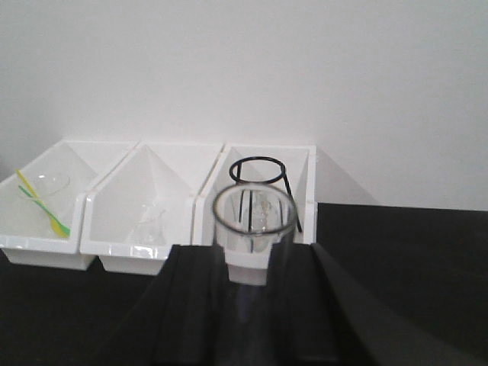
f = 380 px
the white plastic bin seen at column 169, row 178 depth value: 0.702 m
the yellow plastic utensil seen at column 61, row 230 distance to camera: 0.622 m
